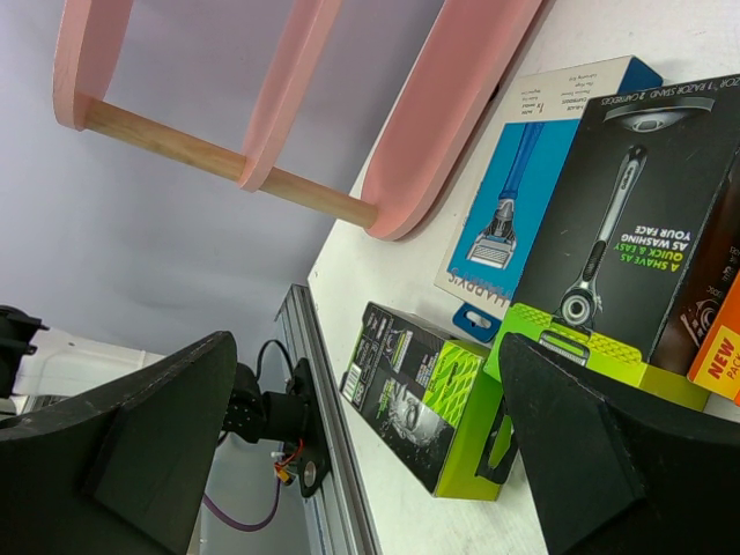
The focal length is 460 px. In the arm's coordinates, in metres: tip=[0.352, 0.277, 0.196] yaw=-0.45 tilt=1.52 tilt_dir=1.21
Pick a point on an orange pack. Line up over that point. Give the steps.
Orange pack: pixel (715, 369)
Going straight down, the gripper lands at: (619, 404)
Gap right in the picture ≈ 0.033 m
Gap up in the picture ≈ 0.012 m
Picture right, in the arm's axes = (cos(yaw), sin(yaw)) = (cos(-0.45), sin(-0.45)) = (0.900, -0.435)
Picture up, in the arm's axes = (-sin(yaw), cos(yaw)) = (0.435, 0.900)
Move = gap right * picture right + gap up * picture up = 0.033 * (0.900, -0.435) + 0.012 * (0.435, 0.900) = (0.035, -0.004) m
Goal = tip + move = (0.352, 0.277) + (0.035, -0.004) = (0.387, 0.273) m
Distance to move = sqrt(0.035^2 + (-0.004)^2) = 0.035 m
Lined up already (within 0.02 m)? 0.035 >= 0.02, so no
